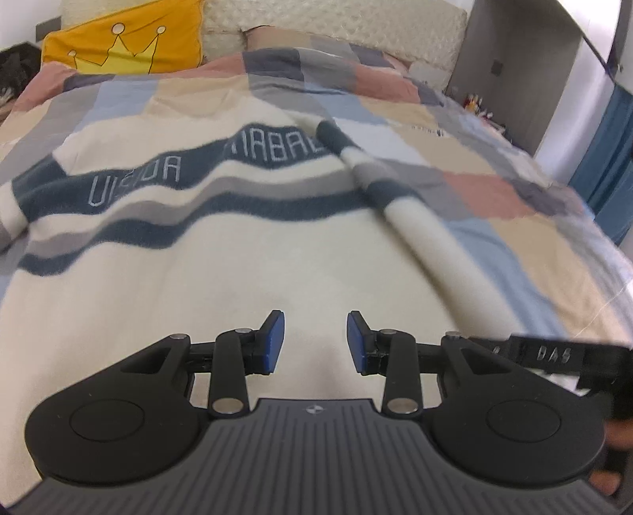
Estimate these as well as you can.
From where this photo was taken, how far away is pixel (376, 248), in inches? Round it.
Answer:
11 in
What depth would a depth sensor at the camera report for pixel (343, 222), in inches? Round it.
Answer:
12 in
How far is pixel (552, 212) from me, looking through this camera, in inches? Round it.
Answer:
22 in
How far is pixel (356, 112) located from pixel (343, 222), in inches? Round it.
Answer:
21 in
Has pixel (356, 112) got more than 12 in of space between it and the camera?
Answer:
yes
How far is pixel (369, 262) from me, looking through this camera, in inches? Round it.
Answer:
10 in
